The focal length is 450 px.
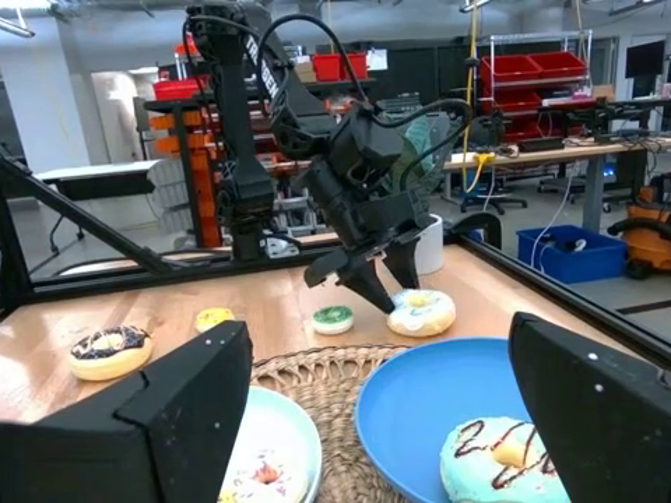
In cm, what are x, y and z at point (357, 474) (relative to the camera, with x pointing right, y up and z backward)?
(1.5, -15.1, -30.5)

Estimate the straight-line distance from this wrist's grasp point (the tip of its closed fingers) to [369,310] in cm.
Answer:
46.0

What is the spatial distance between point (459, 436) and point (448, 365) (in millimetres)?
107

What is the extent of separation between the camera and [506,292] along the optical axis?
1.901 ft

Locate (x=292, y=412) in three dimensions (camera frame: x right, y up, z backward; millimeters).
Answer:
(-32, -123, -342)

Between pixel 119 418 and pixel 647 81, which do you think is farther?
pixel 647 81

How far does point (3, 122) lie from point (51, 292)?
482.4cm

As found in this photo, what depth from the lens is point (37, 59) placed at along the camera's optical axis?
4245 millimetres

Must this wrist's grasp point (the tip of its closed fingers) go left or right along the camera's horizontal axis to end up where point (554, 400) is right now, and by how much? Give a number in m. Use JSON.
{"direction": "right", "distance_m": 0.031}

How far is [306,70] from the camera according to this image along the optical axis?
2.147m

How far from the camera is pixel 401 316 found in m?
0.499

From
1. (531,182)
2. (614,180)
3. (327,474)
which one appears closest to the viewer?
(327,474)

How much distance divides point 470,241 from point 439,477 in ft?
1.743

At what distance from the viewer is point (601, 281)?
2.616 m

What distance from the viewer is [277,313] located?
1.910ft

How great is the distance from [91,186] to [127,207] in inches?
9.59

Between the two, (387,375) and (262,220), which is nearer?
(387,375)

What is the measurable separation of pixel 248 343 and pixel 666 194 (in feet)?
10.515

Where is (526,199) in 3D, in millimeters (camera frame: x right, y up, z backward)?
(1532, 420, -3611)

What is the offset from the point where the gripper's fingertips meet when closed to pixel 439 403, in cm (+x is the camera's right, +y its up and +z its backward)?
(7.1, -10.1, -24.9)

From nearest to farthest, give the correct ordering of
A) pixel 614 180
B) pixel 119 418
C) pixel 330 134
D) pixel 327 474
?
pixel 119 418
pixel 327 474
pixel 330 134
pixel 614 180

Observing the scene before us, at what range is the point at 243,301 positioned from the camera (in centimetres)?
63.4

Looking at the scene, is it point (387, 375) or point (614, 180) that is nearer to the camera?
point (387, 375)

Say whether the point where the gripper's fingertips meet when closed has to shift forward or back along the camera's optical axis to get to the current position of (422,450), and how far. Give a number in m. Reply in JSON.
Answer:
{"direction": "forward", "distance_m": 0.201}

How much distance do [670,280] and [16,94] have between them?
17.936 feet

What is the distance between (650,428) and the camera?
6.4cm

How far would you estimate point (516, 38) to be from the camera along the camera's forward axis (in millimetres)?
4096
